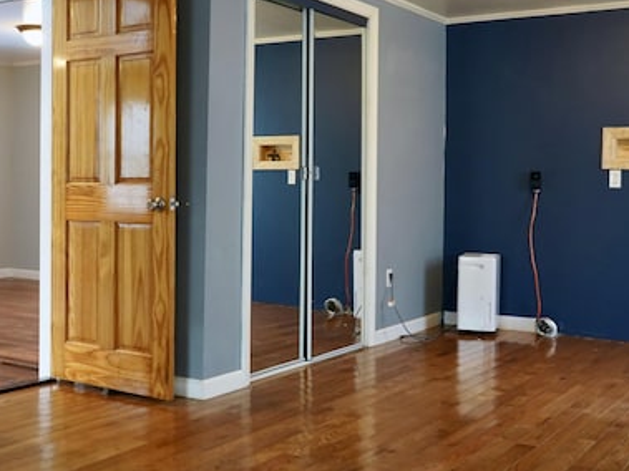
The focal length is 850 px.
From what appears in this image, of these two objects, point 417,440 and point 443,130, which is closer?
point 417,440

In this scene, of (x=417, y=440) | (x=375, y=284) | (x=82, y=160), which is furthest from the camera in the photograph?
(x=375, y=284)

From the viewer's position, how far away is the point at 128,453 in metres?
3.26

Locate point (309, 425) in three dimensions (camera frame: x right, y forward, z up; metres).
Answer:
(-0.02, 3.67, -0.81)

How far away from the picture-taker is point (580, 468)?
317 centimetres

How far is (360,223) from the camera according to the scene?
540 centimetres

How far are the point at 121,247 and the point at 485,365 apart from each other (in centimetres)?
221

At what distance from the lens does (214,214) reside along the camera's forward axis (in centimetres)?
409

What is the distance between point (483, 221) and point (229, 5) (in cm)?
292

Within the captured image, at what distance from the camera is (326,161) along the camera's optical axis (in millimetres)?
5094

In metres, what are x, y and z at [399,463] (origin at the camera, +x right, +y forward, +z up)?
(0.31, 3.19, -0.84)

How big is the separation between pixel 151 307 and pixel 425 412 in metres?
1.35

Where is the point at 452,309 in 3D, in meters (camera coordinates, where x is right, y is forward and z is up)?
(1.02, 6.34, -0.54)

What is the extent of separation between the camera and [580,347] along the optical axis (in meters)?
5.55

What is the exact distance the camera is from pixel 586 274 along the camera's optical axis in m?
5.91

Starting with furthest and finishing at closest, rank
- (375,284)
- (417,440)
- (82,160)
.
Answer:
(375,284) > (82,160) > (417,440)

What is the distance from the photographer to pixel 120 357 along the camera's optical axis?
4.10 m

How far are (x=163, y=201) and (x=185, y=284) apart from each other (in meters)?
0.44

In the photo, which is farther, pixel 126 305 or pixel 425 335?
pixel 425 335

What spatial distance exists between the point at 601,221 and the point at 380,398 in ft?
8.28

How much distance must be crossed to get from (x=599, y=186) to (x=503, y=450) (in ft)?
9.87

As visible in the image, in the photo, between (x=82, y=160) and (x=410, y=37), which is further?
(x=410, y=37)

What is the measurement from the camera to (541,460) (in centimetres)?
326
